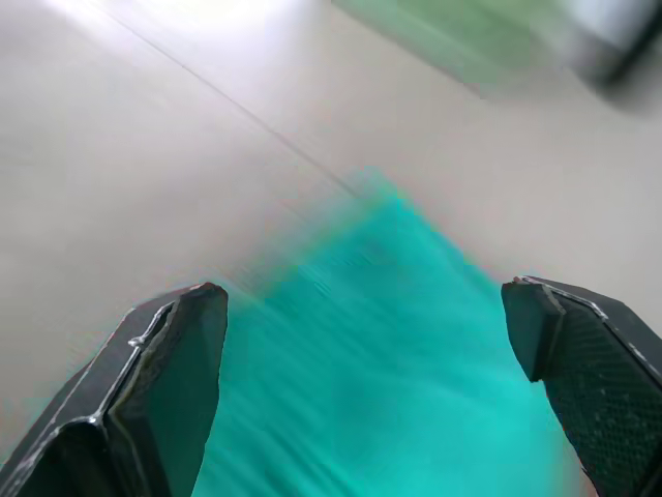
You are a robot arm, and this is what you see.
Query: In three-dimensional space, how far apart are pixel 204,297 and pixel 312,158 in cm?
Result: About 23.5 cm
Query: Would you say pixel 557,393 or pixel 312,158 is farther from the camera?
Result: Pixel 312,158
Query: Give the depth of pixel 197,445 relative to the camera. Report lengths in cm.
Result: About 7.3 cm
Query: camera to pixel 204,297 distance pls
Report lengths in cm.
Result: About 8.3 cm
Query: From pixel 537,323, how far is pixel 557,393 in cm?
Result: About 1.5 cm
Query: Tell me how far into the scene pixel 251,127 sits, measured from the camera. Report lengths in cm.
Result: About 31.8 cm
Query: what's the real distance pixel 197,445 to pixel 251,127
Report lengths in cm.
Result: About 28.0 cm
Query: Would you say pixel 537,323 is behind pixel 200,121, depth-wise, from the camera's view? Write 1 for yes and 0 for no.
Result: 0
